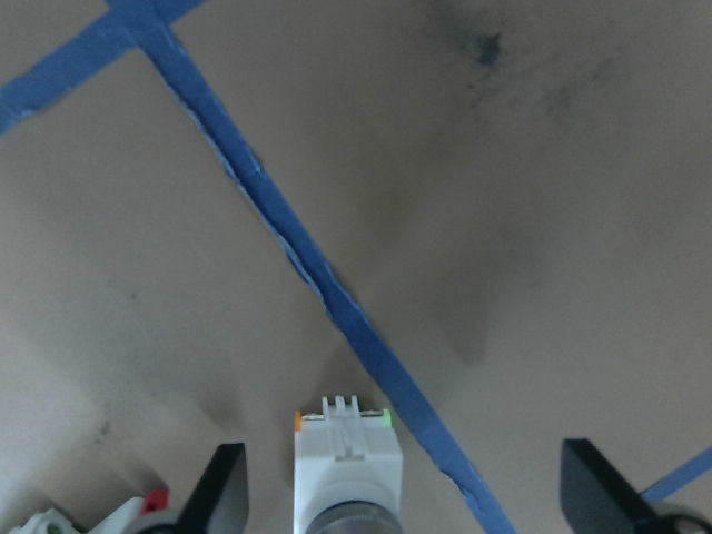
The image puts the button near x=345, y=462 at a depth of 13.8 cm.
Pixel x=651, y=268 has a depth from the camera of 17.4 cm.
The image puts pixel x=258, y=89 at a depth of 14.1 cm.
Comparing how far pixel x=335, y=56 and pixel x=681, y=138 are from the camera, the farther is pixel x=681, y=138.
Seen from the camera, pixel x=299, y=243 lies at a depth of 15.3 cm.
